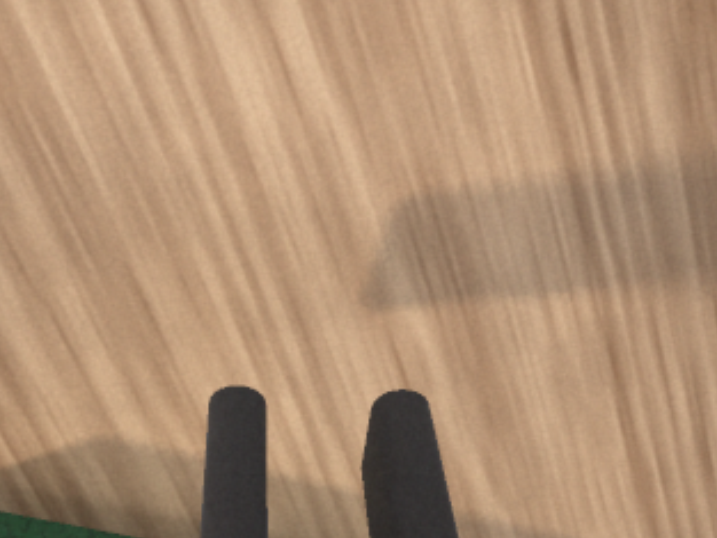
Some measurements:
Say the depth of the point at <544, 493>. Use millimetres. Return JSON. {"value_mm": 168}
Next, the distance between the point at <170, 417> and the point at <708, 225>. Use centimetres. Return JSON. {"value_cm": 10.1}
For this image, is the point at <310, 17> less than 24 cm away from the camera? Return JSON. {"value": true}
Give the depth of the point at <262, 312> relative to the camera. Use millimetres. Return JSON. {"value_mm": 135}
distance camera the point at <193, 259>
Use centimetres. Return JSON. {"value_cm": 12.7}
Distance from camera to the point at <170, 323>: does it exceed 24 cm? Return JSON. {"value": false}
